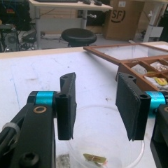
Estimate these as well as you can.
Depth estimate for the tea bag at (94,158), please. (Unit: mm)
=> Roughly 201 millimetres.
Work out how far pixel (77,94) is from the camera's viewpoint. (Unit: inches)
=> Roughly 12.9 inches.
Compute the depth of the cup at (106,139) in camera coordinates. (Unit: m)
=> Roughly 0.242 metres.
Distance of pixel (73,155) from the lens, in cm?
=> Roughly 20.7 centimetres.
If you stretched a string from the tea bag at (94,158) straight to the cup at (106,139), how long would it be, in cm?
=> Roughly 4.7 centimetres.
